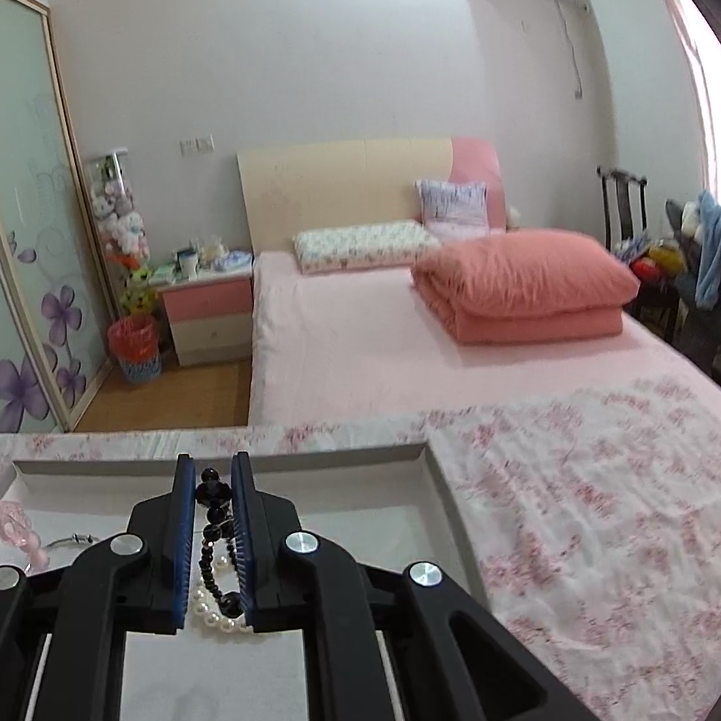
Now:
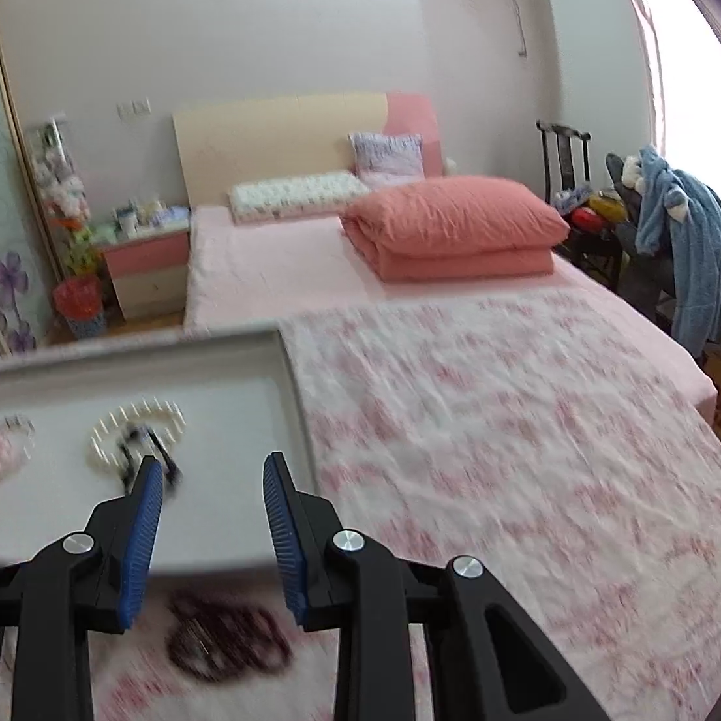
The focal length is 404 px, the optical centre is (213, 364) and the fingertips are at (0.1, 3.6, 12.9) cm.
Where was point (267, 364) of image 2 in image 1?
[407, 486]
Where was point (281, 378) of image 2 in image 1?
[430, 509]
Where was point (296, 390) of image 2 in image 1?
[463, 534]
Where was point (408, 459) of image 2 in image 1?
[564, 607]
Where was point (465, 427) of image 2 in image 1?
[612, 562]
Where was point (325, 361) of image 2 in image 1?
[469, 480]
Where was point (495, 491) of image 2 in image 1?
[635, 632]
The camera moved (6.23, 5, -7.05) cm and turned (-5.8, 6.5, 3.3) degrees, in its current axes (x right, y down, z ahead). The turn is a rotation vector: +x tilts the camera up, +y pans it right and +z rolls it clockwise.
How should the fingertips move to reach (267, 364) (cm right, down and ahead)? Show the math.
Match in image 1: (407, 486)
Lens distortion: too large to triangulate
Estimated depth: about 33.2 cm
Right of the camera = (x - centre x) * depth / focal length = (267 - 213) * 33.2 / 404 = 4.4 cm
Down from the camera = (y - centre y) * depth / focal length = (364 - 364) * 33.2 / 404 = 0.0 cm
Offset = (right, down, depth) - fingertips = (4.4, 0.0, 33.2) - (0.1, 3.6, 12.9) = (4.3, -3.6, 20.3) cm
Between the fingers? no
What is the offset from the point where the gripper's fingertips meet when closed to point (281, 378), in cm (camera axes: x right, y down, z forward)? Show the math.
Match in image 1: (430, 509)
Lens distortion: too large to triangulate
Estimated depth: about 31.5 cm
Right of the camera = (x - centre x) * depth / focal length = (281 - 213) * 31.5 / 404 = 5.3 cm
Down from the camera = (y - centre y) * depth / focal length = (378 - 364) * 31.5 / 404 = 1.1 cm
Offset = (right, down, depth) - fingertips = (5.3, 1.1, 31.5) - (0.1, 3.6, 12.9) = (5.2, -2.5, 18.6) cm
Between the fingers? no
